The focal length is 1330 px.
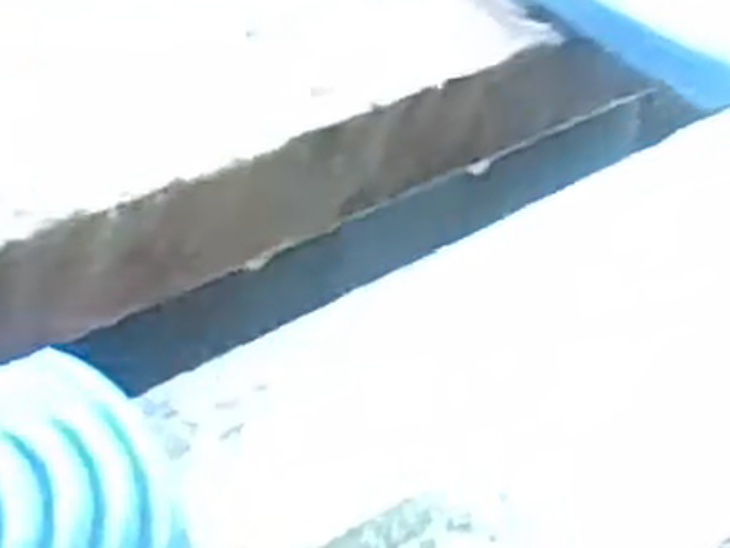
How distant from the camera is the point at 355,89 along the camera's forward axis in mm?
226

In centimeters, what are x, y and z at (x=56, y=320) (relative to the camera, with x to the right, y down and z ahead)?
(-4.3, 0.7, 20.5)

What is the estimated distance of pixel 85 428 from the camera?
1.372 feet

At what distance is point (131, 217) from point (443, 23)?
7.2cm

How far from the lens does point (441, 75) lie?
0.757 ft

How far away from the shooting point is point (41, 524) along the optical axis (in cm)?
39.3

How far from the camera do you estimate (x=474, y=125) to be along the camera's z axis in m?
0.24

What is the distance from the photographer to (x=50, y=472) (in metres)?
0.41

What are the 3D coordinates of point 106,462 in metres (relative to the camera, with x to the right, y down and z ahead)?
(-0.072, 0.054, 0.409)

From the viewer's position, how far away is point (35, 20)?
9.78 inches

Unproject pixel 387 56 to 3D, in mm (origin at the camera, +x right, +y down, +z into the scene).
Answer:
(4, -38, 235)

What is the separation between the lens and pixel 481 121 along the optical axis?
238mm

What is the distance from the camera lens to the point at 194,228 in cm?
21.1
